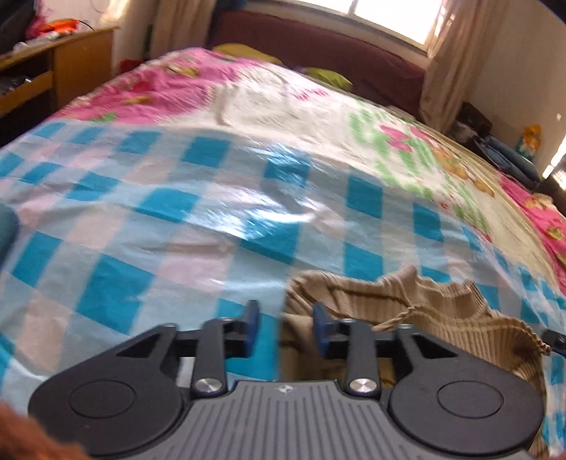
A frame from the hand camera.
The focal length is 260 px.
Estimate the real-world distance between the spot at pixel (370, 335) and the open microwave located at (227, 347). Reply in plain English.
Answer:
The camera can't see the open microwave from here.
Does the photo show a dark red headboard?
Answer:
yes
